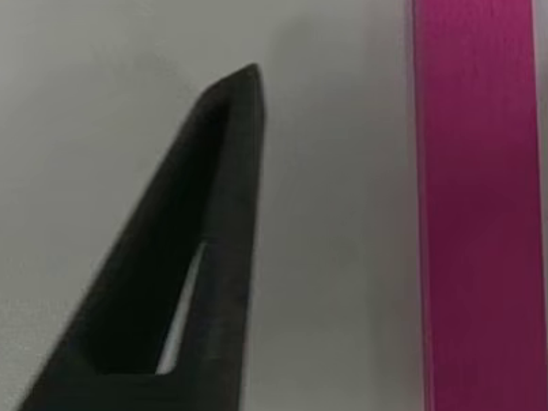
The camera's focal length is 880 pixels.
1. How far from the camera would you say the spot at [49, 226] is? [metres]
0.135 m
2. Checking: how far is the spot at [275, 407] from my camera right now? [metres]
0.135 m
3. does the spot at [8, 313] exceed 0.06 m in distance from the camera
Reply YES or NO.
YES
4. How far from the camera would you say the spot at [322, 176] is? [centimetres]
13.5 cm
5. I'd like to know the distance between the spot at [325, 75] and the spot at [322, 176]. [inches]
0.6 in
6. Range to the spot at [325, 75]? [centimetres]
13.5 cm
